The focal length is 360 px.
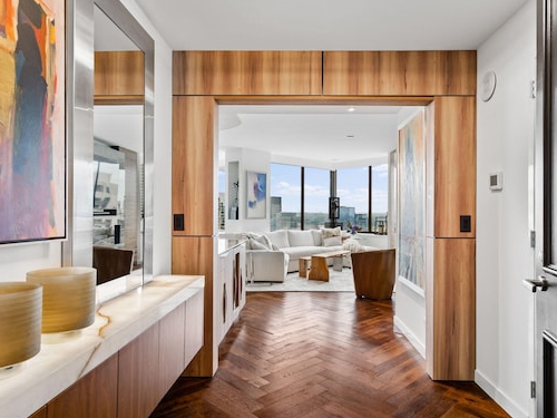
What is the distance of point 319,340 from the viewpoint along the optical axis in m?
3.52

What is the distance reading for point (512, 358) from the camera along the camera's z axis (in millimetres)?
2181

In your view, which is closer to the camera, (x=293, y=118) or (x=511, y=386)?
(x=511, y=386)

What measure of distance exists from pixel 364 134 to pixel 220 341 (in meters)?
4.33

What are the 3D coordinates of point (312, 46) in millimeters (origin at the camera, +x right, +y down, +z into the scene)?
(250, -1179, 2623)

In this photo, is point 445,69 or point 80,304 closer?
point 80,304

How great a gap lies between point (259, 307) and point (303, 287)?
1.40 meters

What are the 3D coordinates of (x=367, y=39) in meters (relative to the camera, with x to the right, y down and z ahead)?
(0.62, -1.18, 2.50)

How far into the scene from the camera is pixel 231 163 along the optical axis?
7.92m

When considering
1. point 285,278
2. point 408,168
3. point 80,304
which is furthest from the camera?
point 285,278

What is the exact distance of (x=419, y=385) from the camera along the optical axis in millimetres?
2605

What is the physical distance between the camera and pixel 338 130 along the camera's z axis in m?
5.98

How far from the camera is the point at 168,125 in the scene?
2.75 metres

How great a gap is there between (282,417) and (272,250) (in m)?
4.29

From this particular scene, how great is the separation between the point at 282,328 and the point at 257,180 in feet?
15.4

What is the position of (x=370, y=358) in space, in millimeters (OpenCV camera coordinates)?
(790, 1276, 3080)

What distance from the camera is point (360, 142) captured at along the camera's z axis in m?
6.89

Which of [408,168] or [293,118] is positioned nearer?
[408,168]

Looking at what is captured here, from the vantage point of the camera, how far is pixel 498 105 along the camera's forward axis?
91.8 inches

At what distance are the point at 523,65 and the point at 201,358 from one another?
2892 millimetres

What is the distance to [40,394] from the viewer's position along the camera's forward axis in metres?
0.99

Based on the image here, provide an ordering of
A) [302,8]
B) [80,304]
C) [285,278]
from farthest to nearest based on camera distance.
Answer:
[285,278] → [302,8] → [80,304]

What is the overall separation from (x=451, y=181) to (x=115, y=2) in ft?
7.90
